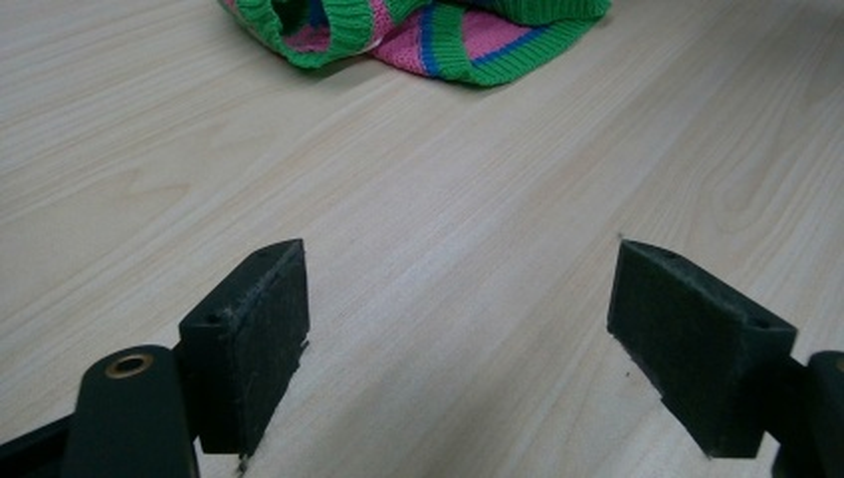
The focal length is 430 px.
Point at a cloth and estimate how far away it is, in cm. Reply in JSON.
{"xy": [476, 42], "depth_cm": 23.6}
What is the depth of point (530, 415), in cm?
12.9
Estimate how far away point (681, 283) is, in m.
0.076
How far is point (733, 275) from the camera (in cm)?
16.1
